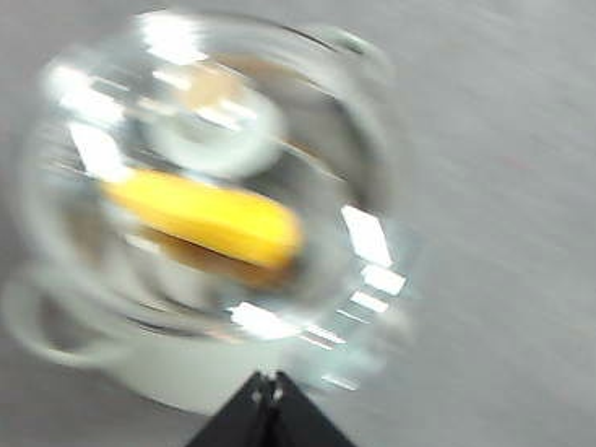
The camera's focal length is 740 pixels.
<question>The spot at <554, 85> — depth?
1) 131.2 cm
2) 68.3 cm</question>
<answer>2) 68.3 cm</answer>
<question>How far does the camera sit from the yellow corn near <205, 216>?
1) 149.5 cm
2) 29.6 cm
3) 50.8 cm
4) 87.1 cm</question>
<answer>3) 50.8 cm</answer>
<question>The pot near <177, 369> is how far from the camera?
1) 152.8 cm
2) 23.0 cm
3) 81.3 cm
4) 43.3 cm</question>
<answer>4) 43.3 cm</answer>
